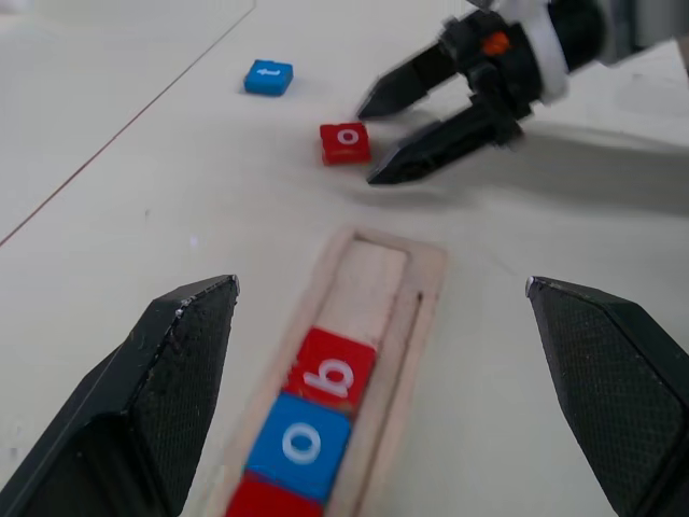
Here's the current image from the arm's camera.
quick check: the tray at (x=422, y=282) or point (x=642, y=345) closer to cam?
point (x=642, y=345)
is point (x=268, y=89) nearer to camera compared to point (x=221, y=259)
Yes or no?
no
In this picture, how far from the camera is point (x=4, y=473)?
15.7 cm
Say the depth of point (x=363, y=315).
20.1 cm
